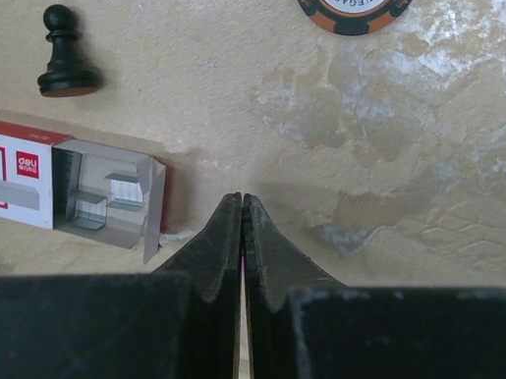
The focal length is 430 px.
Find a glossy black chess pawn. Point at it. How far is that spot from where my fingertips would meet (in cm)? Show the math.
Where the fingertips would meet: pixel (241, 228), depth: about 14.8 cm
Glossy black chess pawn: pixel (69, 80), depth: about 14.9 cm
Forward = object depth - fingertip depth = 14.9 - 14.8 = 0.1 cm
Right of the fingertips: about -6.0 cm
Down from the fingertips: about -5.2 cm
Total distance = sqrt(forward^2 + right^2 + down^2) = sqrt(0.1^2 + (-6.0)^2 + (-5.2)^2) = 7.9 cm
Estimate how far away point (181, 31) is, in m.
0.15
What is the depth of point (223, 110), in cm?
15.8
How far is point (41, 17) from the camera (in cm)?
16.4
